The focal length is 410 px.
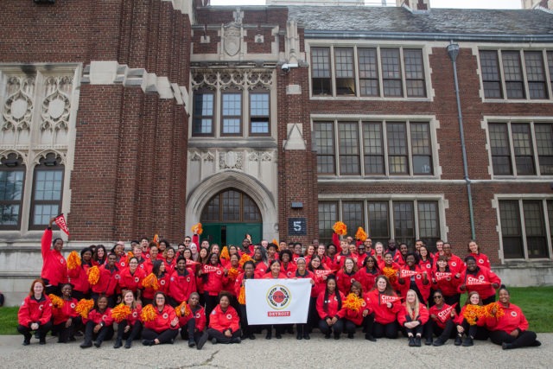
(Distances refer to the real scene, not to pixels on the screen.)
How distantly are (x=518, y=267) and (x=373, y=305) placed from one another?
1145 centimetres

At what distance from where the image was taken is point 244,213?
1494cm

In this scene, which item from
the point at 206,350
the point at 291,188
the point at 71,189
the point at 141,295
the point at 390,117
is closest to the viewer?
the point at 206,350

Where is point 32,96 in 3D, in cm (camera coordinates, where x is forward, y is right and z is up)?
(1219, -719, 259)

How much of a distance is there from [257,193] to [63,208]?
6.13 m

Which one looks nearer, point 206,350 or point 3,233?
point 206,350

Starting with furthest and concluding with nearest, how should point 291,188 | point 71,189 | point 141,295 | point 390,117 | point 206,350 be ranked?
point 390,117 > point 291,188 > point 71,189 > point 141,295 > point 206,350

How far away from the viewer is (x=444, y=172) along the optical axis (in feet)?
54.0

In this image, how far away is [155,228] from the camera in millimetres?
12305

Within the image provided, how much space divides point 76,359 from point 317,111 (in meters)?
13.0

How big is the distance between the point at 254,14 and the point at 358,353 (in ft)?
47.2

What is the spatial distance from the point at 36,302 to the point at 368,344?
18.5 ft

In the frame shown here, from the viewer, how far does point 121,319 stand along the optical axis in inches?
272

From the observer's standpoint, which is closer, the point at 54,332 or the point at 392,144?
the point at 54,332

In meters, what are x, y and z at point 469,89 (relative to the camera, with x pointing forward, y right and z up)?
(17.23, 8.04, 3.96)

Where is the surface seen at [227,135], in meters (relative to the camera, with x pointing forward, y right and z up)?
(15.33, -1.81, 1.82)

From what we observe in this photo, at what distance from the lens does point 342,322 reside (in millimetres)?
7395

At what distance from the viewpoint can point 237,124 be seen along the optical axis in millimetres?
15430

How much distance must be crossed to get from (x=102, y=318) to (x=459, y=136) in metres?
14.8

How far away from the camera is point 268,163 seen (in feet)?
48.6

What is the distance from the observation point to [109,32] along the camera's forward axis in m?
12.0

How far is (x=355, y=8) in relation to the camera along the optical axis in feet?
70.5
